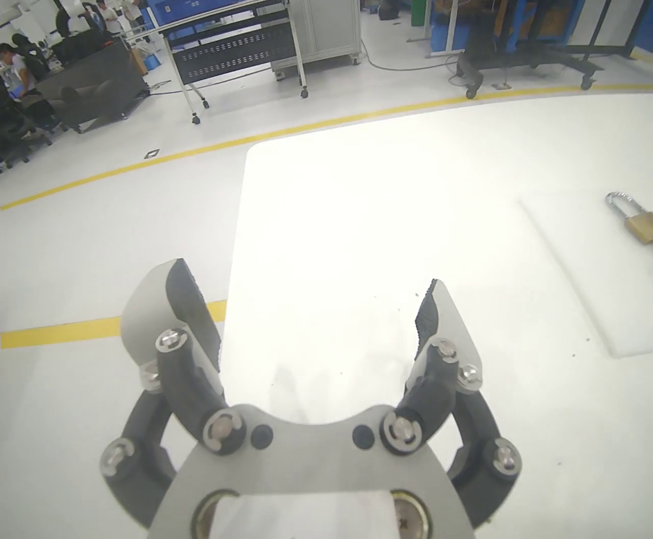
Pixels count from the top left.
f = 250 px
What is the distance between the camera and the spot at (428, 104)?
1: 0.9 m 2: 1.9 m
2: 1.9 m
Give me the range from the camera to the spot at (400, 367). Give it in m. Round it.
0.2 m
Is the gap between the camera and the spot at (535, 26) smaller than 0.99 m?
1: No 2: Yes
1: No
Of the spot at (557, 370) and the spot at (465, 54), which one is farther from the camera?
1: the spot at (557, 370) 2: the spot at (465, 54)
2: the spot at (465, 54)
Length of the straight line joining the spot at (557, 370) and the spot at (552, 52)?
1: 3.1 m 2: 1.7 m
1: 3.1 m
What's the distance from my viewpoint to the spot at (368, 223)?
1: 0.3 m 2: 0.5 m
1: 0.3 m
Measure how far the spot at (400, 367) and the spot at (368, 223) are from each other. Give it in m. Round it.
0.2 m
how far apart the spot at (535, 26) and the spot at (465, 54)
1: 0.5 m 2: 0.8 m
2: 0.8 m
